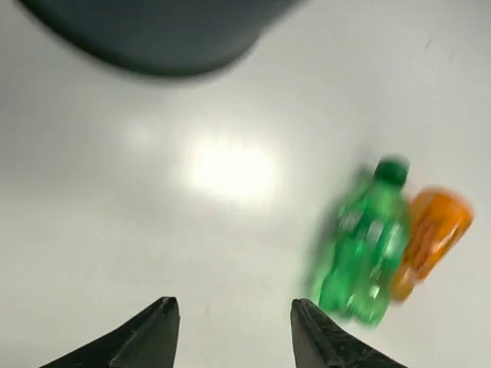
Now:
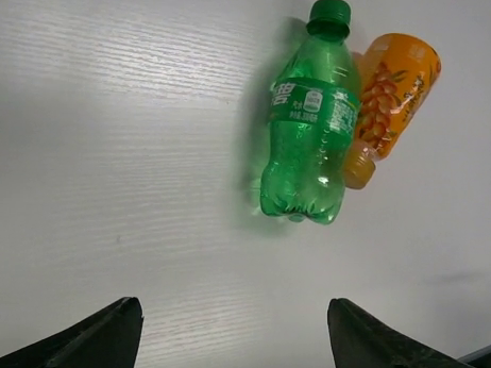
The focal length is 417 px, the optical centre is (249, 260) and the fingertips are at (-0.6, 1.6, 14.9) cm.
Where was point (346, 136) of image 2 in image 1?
[396, 260]
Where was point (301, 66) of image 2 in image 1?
[367, 202]
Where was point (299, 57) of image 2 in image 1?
[366, 196]
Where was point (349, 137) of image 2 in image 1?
[397, 261]
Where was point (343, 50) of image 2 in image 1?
[400, 196]
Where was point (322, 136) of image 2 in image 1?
[379, 257]
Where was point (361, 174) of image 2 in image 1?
[403, 290]
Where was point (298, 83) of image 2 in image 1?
[364, 215]
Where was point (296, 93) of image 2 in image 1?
[362, 222]
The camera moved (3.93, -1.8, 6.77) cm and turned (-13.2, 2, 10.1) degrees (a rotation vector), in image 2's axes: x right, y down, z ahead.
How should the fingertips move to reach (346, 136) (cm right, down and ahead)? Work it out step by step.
In image 1: (396, 260)
Lens distortion: small
Corrected for the turn = (396, 260) rotated by (13.2, -2, -10.1) degrees = (374, 138)
Disparity in x = 374 - 346 = 28 px
Pixels from centre = 374 - 249 = 125 px
Depth = (focal length × move right - pixels from centre × move ahead) / disparity = (417 × 3.93 - 125 × 6.77) / 28 = (1638.81 - 846.25) / 28 = 792.56 / 28 = 28.3 cm
Right of the camera = (x - centre x) × depth / focal length = (346 - 249) × 28.3 / 417 = 6.6 cm
Down from the camera = (y - centre y) × depth / focal length = (136 - 260) × 28.3 / 417 = -8.4 cm
From the fingertips = (right, down, depth) - fingertips = (6.6, -8.4, 28.3) - (-0.6, 1.6, 14.9) = (7.2, -10.0, 13.4) cm
Would closing now pinch that exact spot? no
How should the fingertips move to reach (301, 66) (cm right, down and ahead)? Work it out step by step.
In image 1: (367, 202)
Lens distortion: small
Corrected for the turn = (367, 202) rotated by (13.2, -2, -10.1) degrees = (337, 80)
Disparity in x = 337 - 301 = 36 px
Pixels from centre = 337 - 249 = 88 px
Depth = (focal length × move right - pixels from centre × move ahead) / disparity = (417 × 3.93 - 88 × 6.77) / 36 = (1638.81 - 595.76) / 36 = 1043.05 / 36 = 29.0 cm
Right of the camera = (x - centre x) × depth / focal length = (301 - 249) × 29.0 / 417 = 3.6 cm
Down from the camera = (y - centre y) × depth / focal length = (66 - 260) × 29.0 / 417 = -13.5 cm
From the fingertips = (right, down, depth) - fingertips = (3.6, -13.5, 29.0) - (-0.6, 1.6, 14.9) = (4.2, -15.1, 14.1) cm
Would closing now pinch that exact spot? no
